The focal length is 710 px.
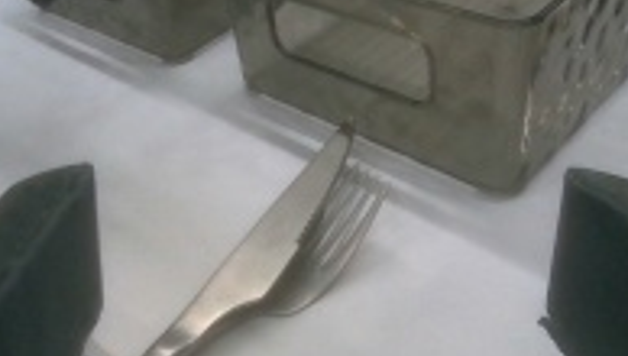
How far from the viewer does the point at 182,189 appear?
300 millimetres

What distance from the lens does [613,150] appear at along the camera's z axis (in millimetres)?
290

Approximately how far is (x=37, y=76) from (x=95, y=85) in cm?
4.2

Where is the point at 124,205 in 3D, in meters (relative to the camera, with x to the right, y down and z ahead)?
(-0.081, 0.012, 0.297)

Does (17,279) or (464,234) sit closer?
(17,279)

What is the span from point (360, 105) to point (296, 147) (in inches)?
1.43

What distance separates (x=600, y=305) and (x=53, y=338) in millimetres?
67

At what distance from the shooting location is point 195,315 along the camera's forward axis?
0.23 metres

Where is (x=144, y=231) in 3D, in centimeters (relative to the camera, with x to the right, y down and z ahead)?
(-6.9, 2.2, 28.2)

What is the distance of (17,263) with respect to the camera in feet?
0.23

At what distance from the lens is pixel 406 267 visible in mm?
255

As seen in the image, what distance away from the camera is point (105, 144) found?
332 millimetres

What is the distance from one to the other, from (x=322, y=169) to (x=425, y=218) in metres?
0.04

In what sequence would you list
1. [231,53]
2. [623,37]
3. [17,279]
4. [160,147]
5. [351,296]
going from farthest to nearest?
[231,53] → [160,147] → [623,37] → [351,296] → [17,279]

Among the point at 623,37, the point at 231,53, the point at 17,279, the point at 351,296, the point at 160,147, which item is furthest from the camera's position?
the point at 231,53

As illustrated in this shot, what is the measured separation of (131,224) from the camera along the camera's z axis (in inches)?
11.28

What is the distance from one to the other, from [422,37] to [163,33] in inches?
6.74

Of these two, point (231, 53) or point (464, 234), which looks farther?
point (231, 53)

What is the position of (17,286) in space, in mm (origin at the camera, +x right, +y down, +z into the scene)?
(-30, 11, 69)

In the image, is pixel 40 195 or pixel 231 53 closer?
pixel 40 195

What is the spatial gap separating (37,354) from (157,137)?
26.3 cm

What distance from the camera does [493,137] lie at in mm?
258

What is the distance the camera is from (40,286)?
2.96 inches
